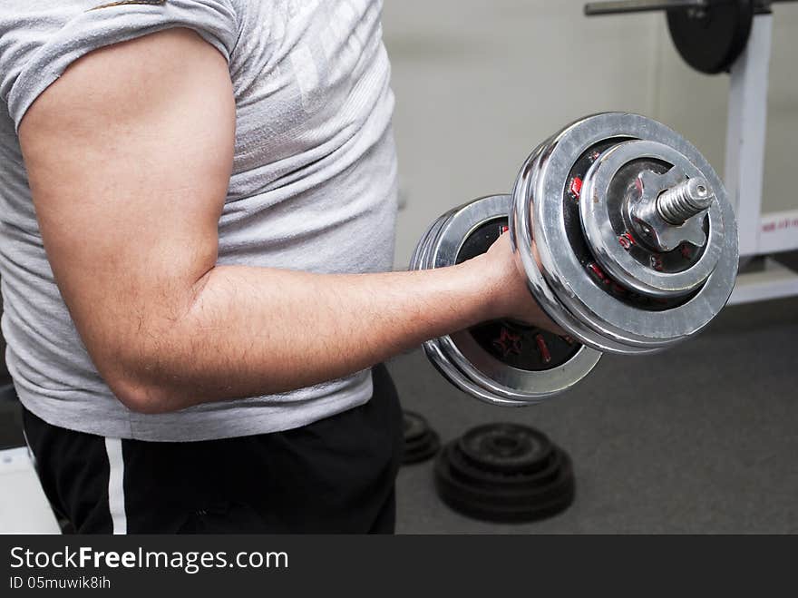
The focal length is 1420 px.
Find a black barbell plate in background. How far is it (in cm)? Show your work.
Pixel: (506, 501)
Edges: (439, 495), (573, 499)
Apparent size = √((573 − 439)² + (499 − 495)²) = 134 px
Real size ≈ 23.0 cm
Depth = focal length × real size ÷ apparent size = 1420 × 23.0 ÷ 134 = 243.7 cm
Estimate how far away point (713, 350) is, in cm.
321.7
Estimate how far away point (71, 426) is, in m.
1.231
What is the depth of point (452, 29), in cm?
340.5
